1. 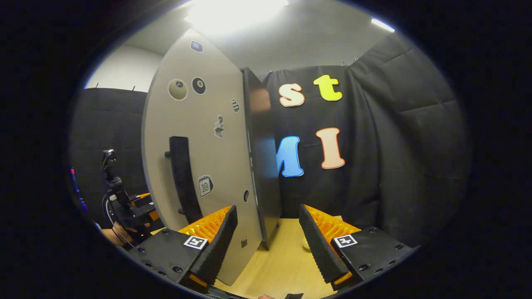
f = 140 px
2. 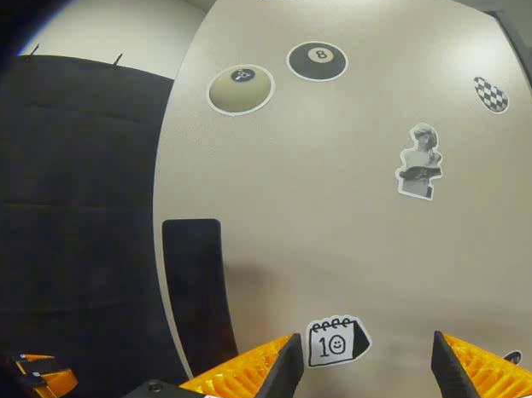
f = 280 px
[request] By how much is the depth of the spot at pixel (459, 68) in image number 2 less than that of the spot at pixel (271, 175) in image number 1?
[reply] 0.400 meters.
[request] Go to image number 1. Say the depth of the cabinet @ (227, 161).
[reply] About 0.306 meters.
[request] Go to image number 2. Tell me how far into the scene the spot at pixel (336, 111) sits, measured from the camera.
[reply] About 0.173 meters.
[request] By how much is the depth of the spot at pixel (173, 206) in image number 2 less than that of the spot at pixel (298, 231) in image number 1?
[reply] 0.397 meters.
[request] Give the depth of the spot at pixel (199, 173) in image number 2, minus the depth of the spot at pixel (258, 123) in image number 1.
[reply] -0.314 meters.
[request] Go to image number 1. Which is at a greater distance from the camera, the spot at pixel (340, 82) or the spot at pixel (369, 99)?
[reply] The spot at pixel (340, 82).
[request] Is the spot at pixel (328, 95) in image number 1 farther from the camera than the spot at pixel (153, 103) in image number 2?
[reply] Yep.
